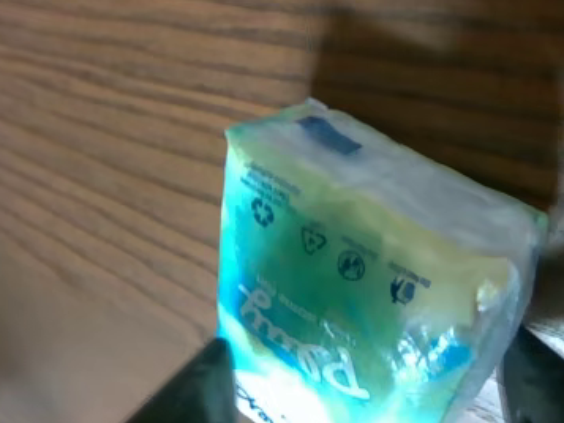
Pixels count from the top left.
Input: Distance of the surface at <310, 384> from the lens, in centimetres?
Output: 9.4
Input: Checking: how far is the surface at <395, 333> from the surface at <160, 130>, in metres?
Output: 0.091
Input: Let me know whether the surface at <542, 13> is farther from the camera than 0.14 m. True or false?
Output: False.
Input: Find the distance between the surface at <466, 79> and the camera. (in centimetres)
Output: 8.4
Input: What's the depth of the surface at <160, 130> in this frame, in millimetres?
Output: 143
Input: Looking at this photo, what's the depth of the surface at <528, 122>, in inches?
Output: 3.2
